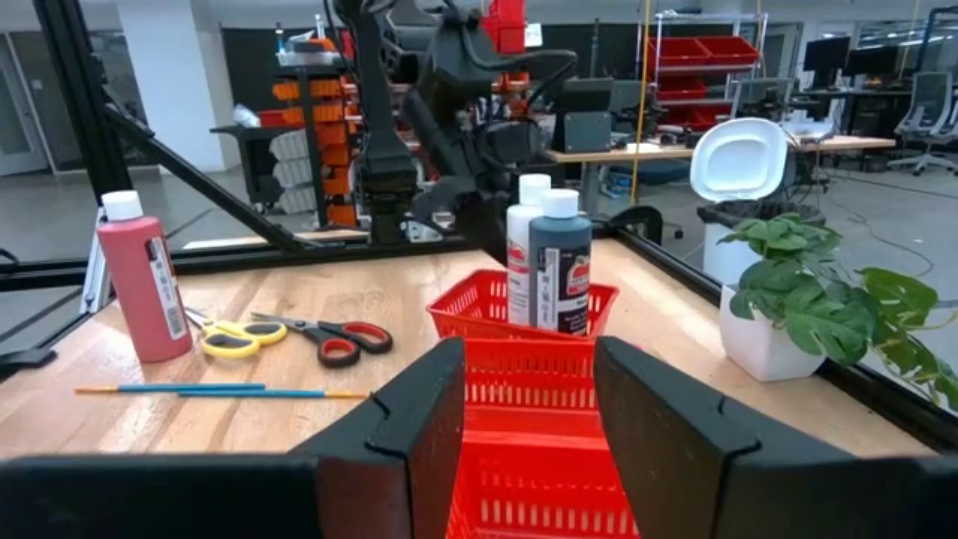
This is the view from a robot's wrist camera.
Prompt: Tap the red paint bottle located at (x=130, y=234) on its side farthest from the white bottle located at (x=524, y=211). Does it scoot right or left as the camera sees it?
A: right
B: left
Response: A: right

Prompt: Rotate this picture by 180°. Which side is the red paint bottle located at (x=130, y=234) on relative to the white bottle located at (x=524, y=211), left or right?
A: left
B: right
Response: B: right

